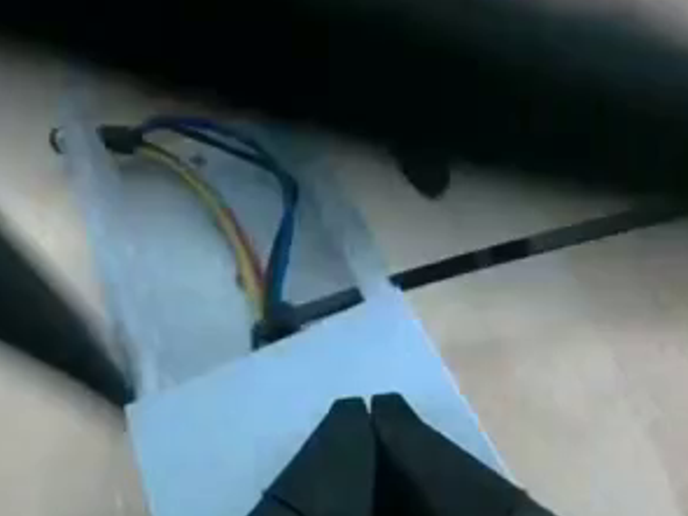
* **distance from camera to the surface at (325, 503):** 0.071 m
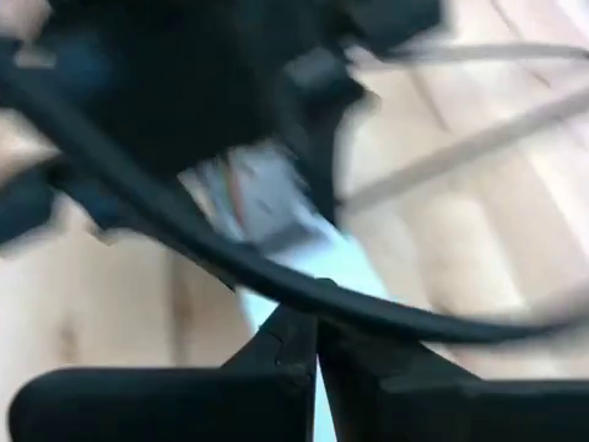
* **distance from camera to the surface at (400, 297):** 0.204 m
